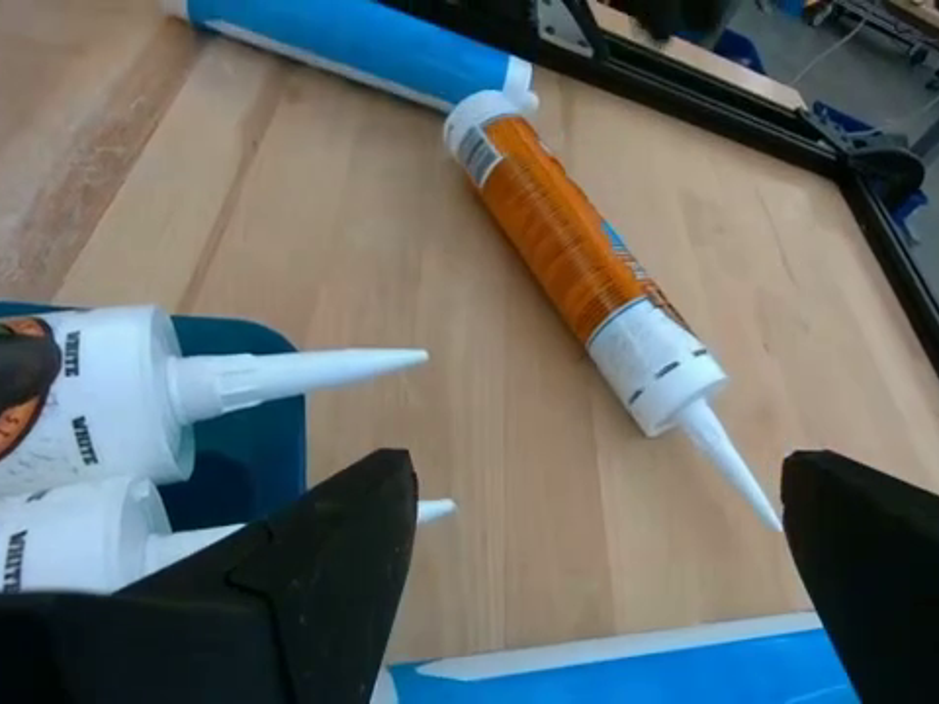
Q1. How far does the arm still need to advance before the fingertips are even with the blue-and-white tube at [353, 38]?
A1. Roughly 30.7 cm ahead of the tips.

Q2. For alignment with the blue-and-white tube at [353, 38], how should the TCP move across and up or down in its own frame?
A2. The sideways and vertical offset from the gripper's axis to the blue-and-white tube at [353, 38] is 11.7 cm left and 9.9 cm up.

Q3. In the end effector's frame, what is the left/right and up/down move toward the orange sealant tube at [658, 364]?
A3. The in-plane displacement from the gripper axis to the orange sealant tube at [658, 364] amounts to 4.4 cm right and 5.0 cm down.

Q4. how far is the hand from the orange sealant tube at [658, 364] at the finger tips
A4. Estimated at 18.6 cm.

